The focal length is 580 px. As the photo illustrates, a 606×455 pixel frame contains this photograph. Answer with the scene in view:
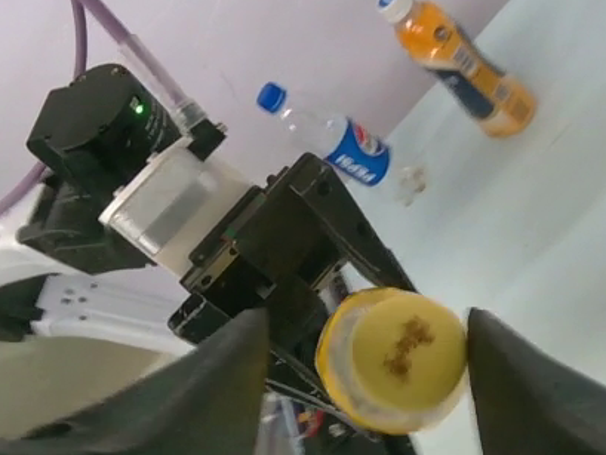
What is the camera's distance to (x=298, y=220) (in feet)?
1.009

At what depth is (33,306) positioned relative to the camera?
58.4 centimetres

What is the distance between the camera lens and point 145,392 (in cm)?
9.3

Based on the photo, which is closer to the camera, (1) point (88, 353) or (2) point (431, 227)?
(2) point (431, 227)

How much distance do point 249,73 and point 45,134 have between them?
0.524m

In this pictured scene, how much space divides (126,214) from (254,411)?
13.7 centimetres

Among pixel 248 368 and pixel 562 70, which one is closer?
pixel 248 368

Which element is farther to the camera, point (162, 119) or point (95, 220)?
point (95, 220)

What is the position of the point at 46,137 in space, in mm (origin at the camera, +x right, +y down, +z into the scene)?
(-131, -46, 316)

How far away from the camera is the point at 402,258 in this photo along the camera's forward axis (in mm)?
713

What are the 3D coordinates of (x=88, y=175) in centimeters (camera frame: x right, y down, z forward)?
(-11.1, -2.7, 31.8)

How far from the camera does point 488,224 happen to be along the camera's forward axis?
2.047 ft

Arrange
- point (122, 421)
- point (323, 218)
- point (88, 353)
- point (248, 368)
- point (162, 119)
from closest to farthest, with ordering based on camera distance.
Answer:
1. point (122, 421)
2. point (248, 368)
3. point (323, 218)
4. point (162, 119)
5. point (88, 353)

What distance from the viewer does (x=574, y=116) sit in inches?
23.31

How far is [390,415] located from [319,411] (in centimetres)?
58.5

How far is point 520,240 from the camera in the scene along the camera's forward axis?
580 millimetres

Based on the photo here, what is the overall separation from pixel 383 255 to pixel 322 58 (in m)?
0.568

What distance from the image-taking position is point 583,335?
48.4 centimetres

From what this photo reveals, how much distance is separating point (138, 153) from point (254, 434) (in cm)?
21.5

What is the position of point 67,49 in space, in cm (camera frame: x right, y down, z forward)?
(-28.4, -21.6, 74.8)

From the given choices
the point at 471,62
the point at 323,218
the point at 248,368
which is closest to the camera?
the point at 248,368

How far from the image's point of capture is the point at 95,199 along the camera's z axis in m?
0.334
